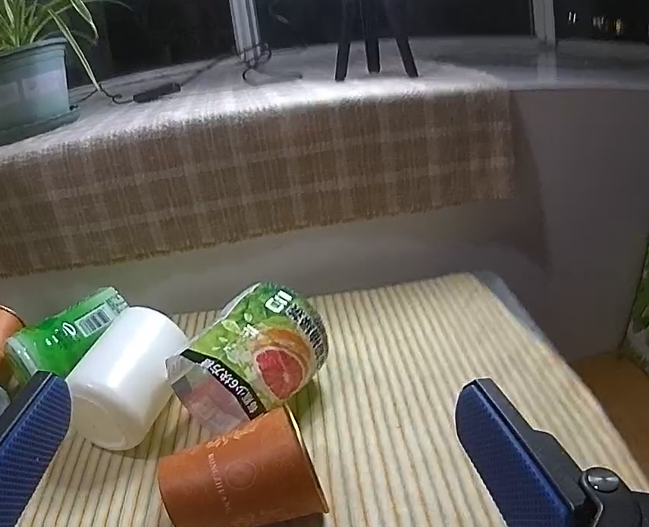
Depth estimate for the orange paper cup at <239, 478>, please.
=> 8.9 in
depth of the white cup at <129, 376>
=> 11.6 in
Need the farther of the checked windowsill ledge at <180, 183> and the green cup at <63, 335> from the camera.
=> the checked windowsill ledge
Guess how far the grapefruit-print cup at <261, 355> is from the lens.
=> 11.8 in
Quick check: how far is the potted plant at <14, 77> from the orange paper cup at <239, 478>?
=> 20.7 in
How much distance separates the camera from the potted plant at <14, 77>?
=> 17.5 in
